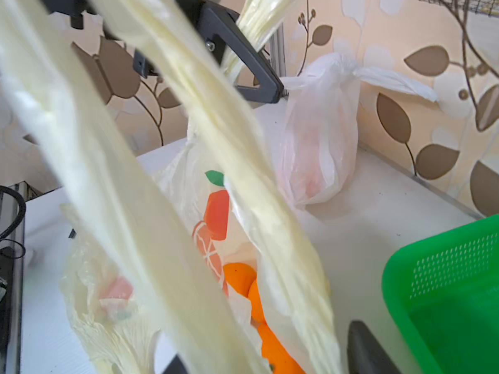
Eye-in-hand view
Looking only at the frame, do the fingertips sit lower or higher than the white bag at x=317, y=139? In the frame, the fingertips appear lower than the white bag at x=317, y=139.
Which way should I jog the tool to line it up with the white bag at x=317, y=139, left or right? Right!
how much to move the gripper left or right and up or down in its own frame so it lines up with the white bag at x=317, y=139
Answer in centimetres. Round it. Move the gripper 7 cm right and 7 cm down.
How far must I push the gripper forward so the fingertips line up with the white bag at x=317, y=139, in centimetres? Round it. That'd be 40 cm.
